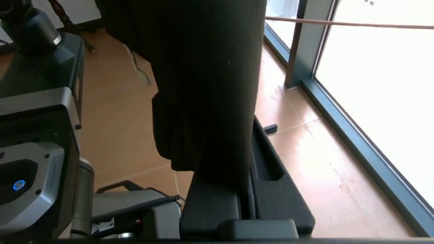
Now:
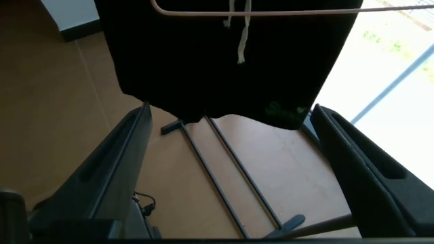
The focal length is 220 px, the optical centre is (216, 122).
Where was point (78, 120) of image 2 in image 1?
[144, 126]
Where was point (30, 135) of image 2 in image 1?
[106, 132]
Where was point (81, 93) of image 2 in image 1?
[151, 103]
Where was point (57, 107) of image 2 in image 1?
[130, 112]
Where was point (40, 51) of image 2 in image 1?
[126, 65]
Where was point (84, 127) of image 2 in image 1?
[147, 132]
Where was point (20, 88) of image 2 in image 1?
[106, 93]
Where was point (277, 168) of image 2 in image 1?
[331, 206]
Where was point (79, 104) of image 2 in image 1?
[147, 111]
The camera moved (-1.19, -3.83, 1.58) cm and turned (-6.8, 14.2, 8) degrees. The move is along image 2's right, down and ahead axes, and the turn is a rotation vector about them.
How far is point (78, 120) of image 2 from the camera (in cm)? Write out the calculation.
In image 1: (144, 126)
Lens distortion: small
Corrected for the turn = (144, 126) rotated by (6.8, -14.2, -8) degrees = (76, 114)
Disparity in y = 114 − 120 = -6 px, too small to triangulate
Estimated depth ≈ 121.5 cm
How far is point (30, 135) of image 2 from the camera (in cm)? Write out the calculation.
In image 1: (106, 132)
Lens distortion: small
Corrected for the turn = (106, 132) rotated by (6.8, -14.2, -8) degrees = (28, 127)
Disparity in y = 127 − 135 = -8 px, too small to triangulate
Estimated depth ≈ 115.7 cm
